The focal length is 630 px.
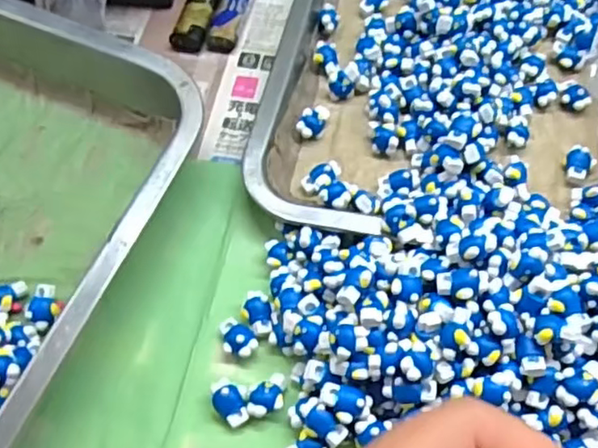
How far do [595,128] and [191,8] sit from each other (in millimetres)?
256

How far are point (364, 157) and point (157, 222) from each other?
119 millimetres

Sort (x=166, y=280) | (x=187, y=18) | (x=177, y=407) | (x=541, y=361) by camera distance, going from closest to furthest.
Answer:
(x=541, y=361) < (x=177, y=407) < (x=166, y=280) < (x=187, y=18)

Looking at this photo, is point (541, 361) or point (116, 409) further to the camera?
point (116, 409)

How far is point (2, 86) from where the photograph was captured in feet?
1.241

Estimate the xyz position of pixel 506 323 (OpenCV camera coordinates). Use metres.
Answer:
(0.087, 0.042, 0.257)

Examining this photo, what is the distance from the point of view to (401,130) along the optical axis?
1.145 feet

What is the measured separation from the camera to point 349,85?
0.371m

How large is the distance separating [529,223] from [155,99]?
0.208m

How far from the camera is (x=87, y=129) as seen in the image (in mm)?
367

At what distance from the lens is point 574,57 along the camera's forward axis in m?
0.377

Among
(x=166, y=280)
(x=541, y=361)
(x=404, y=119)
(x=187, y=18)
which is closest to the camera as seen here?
(x=541, y=361)

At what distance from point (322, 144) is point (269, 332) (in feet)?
0.393

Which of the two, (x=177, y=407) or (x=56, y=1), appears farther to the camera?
(x=56, y=1)

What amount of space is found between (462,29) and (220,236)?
185 millimetres

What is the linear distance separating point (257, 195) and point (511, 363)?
148 mm

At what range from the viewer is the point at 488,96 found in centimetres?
35.1

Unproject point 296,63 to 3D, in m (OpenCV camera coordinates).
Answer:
(-0.001, -0.094, 0.377)

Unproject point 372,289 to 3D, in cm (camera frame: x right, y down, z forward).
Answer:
(3.3, 2.9, 27.4)

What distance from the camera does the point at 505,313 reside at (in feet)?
0.852

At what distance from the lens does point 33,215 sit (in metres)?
0.342

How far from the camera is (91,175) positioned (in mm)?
355

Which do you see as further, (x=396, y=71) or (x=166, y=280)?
(x=396, y=71)
